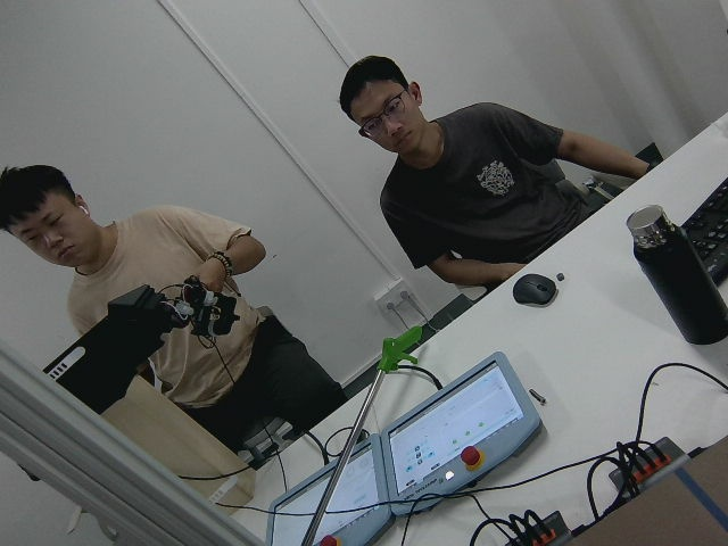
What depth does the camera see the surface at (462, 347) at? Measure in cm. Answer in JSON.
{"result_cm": 114.9}
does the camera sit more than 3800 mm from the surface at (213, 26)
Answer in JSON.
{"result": false}
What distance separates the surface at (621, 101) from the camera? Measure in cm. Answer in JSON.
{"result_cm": 238.2}
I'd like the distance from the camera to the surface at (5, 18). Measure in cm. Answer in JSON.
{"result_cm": 194.7}
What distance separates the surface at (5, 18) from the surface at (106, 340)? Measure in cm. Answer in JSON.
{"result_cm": 161.5}
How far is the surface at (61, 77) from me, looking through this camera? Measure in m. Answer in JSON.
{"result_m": 2.031}
